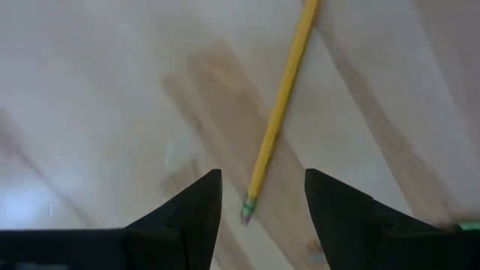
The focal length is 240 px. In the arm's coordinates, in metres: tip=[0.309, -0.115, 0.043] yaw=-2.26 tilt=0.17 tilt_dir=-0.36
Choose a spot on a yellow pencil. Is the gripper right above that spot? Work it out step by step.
Yellow pencil: at (279, 112)
Spot straight below the gripper: (262, 157)
Error right in the image ≈ 0.009 m
Error up in the image ≈ 0.027 m
Image right, in the arm's axes = (cos(yaw), sin(yaw)) = (cos(-2.26), sin(-2.26)) = (-0.636, -0.772)
Image up, in the arm's axes = (-sin(yaw), cos(yaw)) = (0.772, -0.636)
Move = error right * image right + error up * image up = 0.009 * (-0.636, -0.772) + 0.027 * (0.772, -0.636) = (0.015, -0.024) m
Goal = tip + move = (0.309, -0.115) + (0.015, -0.024) = (0.324, -0.139) m
Length of the move = sqrt(0.015^2 + (-0.024)^2) = 0.028 m
Lined up (within 0.02 m)? 0.028 >= 0.02, so no
